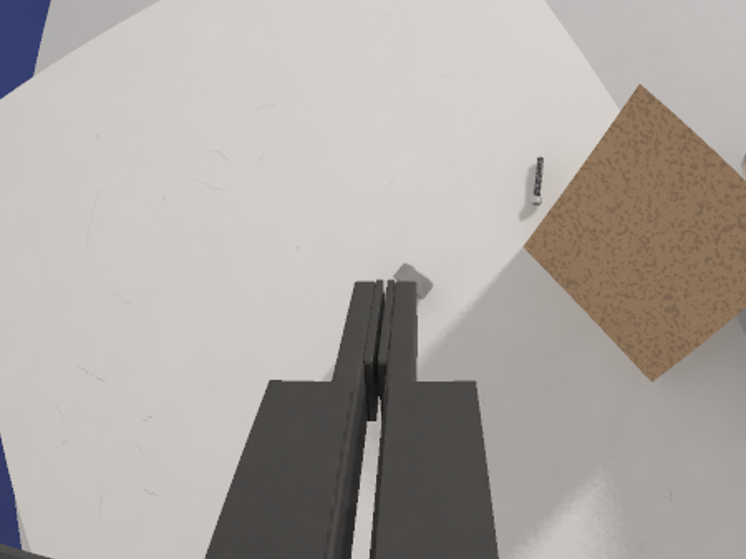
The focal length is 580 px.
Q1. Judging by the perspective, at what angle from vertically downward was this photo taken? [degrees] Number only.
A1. 18

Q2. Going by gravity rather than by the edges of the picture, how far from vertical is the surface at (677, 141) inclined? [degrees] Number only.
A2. 35

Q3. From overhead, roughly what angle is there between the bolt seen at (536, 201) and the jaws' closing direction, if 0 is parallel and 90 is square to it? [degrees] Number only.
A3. 80

